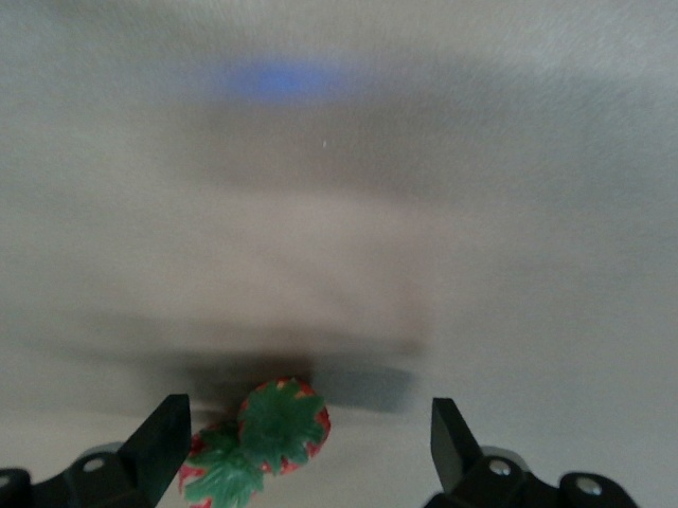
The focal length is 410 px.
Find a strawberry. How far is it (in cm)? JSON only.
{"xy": [283, 418], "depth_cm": 13.3}
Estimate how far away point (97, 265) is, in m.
0.13
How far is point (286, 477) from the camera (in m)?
0.17
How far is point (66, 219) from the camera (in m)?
0.12
